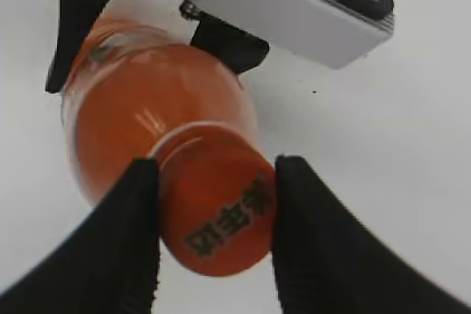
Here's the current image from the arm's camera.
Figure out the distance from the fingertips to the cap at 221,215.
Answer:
0.009 m.
